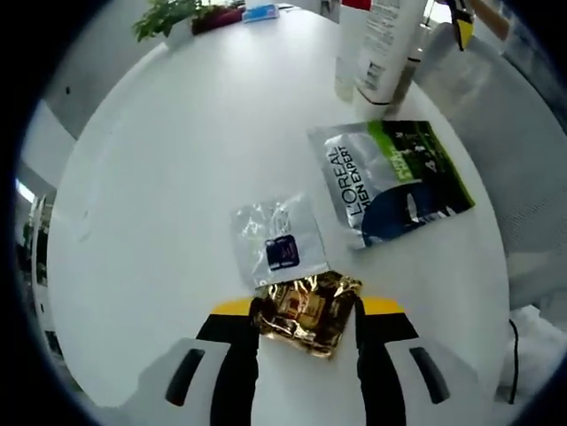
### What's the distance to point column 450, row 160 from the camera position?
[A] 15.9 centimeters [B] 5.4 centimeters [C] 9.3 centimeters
A

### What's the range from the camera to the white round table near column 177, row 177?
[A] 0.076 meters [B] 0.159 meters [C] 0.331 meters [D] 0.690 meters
B

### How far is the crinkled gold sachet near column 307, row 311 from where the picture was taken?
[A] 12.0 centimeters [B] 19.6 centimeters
A

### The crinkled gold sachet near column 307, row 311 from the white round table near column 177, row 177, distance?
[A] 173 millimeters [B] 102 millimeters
A

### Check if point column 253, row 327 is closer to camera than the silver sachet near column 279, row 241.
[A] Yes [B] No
A

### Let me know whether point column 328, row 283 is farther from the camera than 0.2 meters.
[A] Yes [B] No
B

